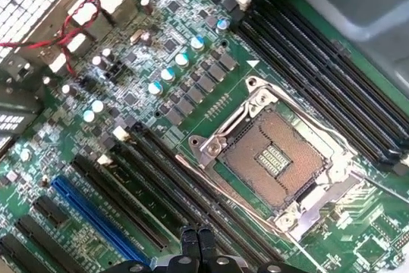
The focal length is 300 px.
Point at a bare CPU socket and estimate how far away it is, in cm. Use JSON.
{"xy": [274, 157], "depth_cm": 20.3}
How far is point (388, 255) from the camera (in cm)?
20.0
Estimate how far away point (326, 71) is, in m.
0.194
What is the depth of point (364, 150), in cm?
19.4
